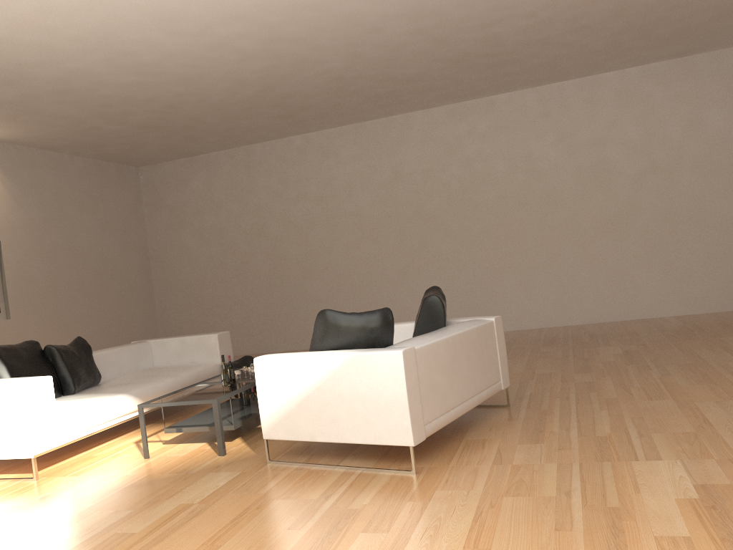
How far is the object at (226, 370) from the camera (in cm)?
536.1
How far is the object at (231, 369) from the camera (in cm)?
547.0
